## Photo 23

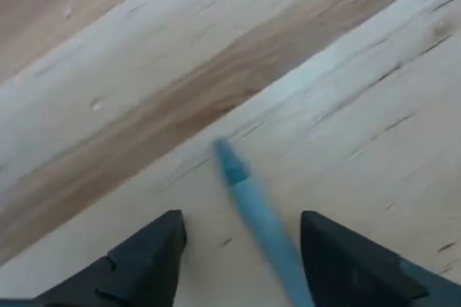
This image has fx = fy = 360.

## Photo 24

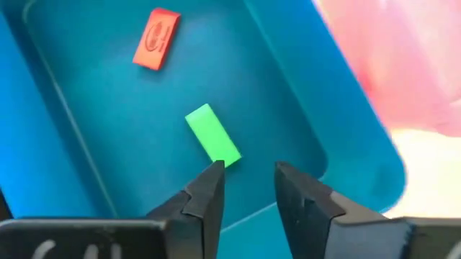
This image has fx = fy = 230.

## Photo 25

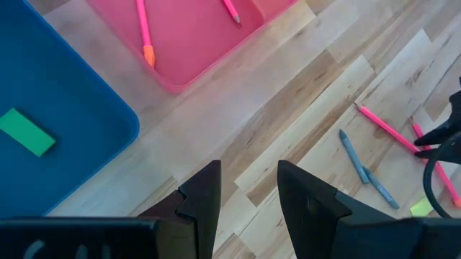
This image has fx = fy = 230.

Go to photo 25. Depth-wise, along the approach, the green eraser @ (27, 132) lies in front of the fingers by 10.7 cm.
